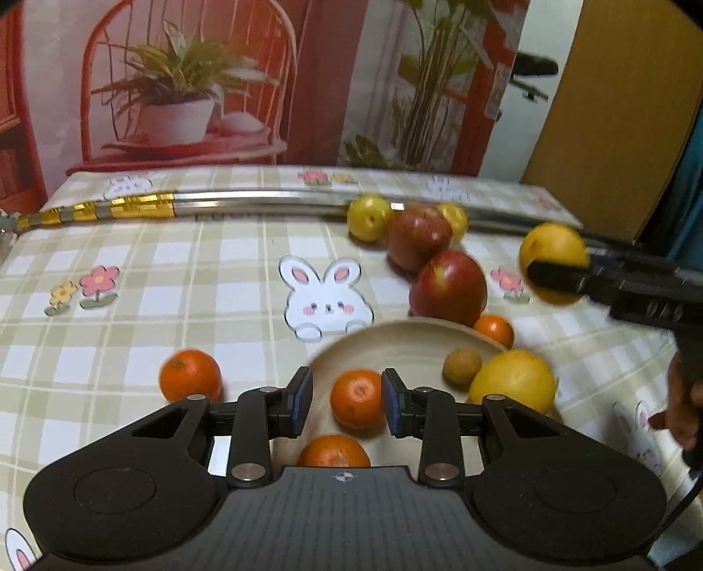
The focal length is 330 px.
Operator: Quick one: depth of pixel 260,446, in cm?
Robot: 7 centimetres
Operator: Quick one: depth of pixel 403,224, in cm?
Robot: 28 centimetres
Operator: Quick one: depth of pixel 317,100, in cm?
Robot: 56 centimetres
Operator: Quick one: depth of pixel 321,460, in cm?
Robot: 15 centimetres
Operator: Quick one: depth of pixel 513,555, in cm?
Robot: 3 centimetres
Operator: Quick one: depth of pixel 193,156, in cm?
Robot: 55 centimetres
